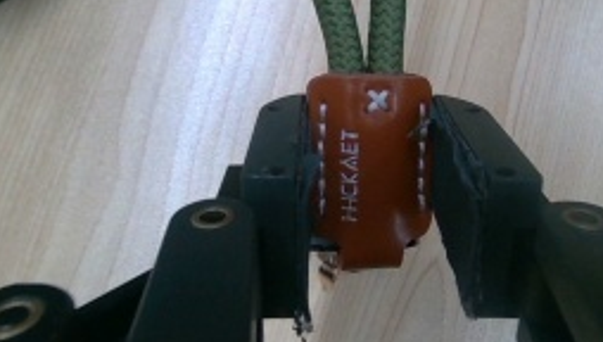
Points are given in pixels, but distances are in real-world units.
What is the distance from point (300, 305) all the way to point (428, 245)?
0.389 ft

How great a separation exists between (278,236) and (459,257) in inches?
1.20

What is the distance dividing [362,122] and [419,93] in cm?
1.3

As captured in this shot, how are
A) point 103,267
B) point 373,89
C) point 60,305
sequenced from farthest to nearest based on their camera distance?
point 103,267 → point 373,89 → point 60,305

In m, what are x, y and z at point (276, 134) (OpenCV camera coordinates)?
(-0.004, -0.007, 0.093)

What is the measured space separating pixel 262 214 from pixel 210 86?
0.126 metres

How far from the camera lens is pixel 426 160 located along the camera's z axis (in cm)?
9.8

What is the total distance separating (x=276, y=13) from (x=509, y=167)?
0.465ft

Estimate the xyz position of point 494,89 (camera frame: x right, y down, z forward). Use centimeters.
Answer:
(7.6, -3.2, 19.6)

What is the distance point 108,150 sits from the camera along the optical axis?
196 mm

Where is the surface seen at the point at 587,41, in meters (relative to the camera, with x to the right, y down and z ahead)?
(0.115, -0.052, 0.197)

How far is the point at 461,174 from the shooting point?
0.083m

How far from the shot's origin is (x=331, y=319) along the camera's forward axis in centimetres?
19.2

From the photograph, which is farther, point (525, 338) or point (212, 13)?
point (212, 13)

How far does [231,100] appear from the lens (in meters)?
0.197

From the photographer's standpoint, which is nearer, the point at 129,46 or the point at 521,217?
the point at 521,217

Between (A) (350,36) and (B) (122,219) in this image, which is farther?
(B) (122,219)

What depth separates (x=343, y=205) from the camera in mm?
96

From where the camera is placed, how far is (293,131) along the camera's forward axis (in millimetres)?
93

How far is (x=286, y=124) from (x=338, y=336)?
119mm

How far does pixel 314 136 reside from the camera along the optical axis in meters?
0.097

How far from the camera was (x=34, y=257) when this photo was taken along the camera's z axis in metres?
0.194

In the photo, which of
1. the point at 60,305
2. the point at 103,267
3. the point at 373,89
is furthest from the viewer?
the point at 103,267
